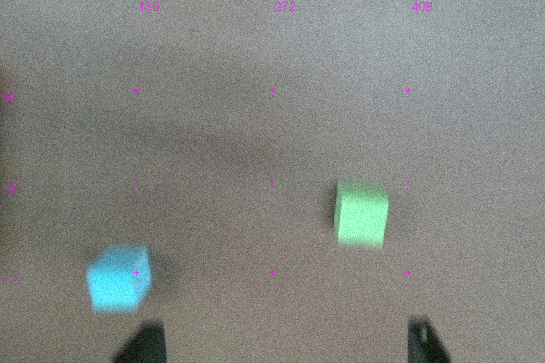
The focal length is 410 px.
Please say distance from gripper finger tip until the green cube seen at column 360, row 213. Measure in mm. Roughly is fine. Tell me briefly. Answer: I estimate 362 mm.
